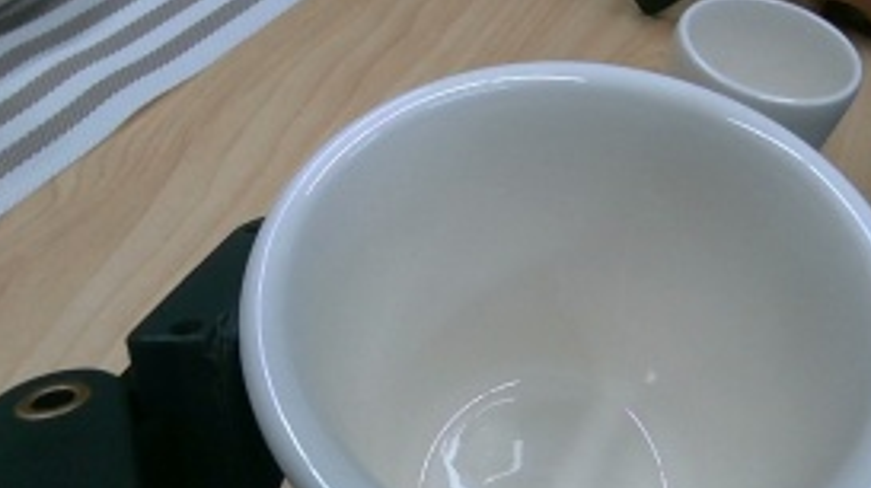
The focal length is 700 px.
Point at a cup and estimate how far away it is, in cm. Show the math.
Position in the image: (760, 49)
Edge pixels: (686, 13), (850, 99)
Size in the image = √((850 - 686)² + (99 - 13)²) = 185 px
True size ≈ 6.1 cm
Distance = focal length · true size / size in the image = 700 · 6.1 / 185 = 23.1 cm
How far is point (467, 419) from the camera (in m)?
0.12
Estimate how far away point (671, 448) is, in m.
0.12
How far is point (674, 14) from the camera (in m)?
0.36
